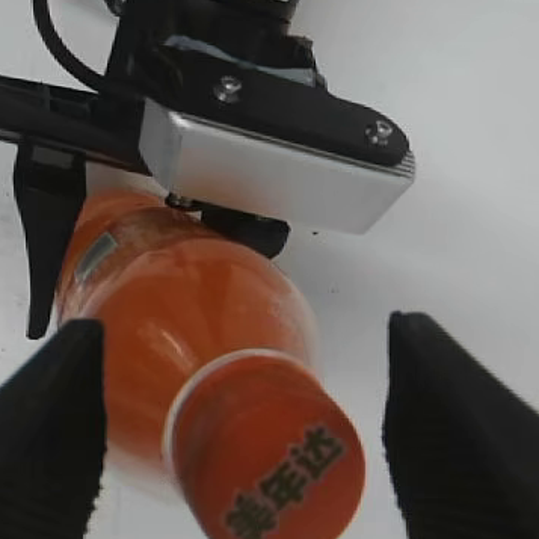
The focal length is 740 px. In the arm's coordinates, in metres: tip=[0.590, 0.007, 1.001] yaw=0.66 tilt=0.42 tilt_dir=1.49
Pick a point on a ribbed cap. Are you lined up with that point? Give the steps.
Ribbed cap: at (269, 462)
Going straight down, the gripper lands at: (251, 373)
Gap right in the image ≈ -0.002 m
Gap up in the image ≈ -0.010 m
Image right, in the arm's axes = (cos(yaw), sin(yaw)) = (cos(0.66), sin(0.66)) = (0.790, 0.613)
Image up, in the arm's axes = (-sin(yaw), cos(yaw)) = (-0.613, 0.790)
Move = gap right · image right + gap up · image up = -0.002 · (0.790, 0.613) + (-0.010) · (-0.613, 0.790) = (0.005, -0.009) m
New position = tip + move = (0.590, 0.007) + (0.005, -0.009) = (0.595, -0.002) m
Distance to move = √(0.005² + (-0.009)²) = 0.010 m
Lined up (within 0.02 m)? 0.010 < 0.02, so yes
